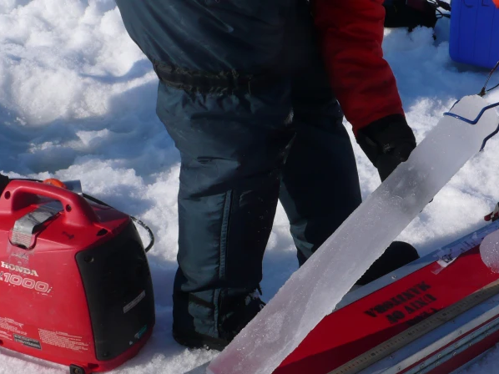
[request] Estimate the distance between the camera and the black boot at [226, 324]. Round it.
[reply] 1.8 meters
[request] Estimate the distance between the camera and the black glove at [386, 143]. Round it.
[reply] 1.7 meters
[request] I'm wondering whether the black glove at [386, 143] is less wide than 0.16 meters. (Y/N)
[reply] Y
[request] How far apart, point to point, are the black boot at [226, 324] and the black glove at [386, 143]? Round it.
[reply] 0.5 meters
